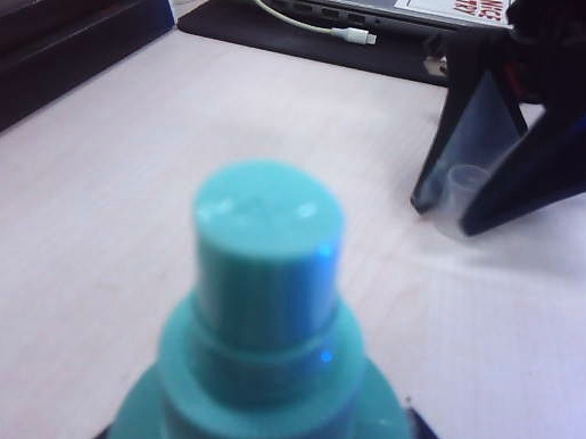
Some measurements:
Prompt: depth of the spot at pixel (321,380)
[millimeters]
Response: It's 79 mm away.

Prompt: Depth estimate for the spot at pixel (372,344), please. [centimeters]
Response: I'd say 17.9 cm.

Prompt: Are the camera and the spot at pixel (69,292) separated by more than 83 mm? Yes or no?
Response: Yes

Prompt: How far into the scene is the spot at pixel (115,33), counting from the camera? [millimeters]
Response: Estimated at 329 mm.

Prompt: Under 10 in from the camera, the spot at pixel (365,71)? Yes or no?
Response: No

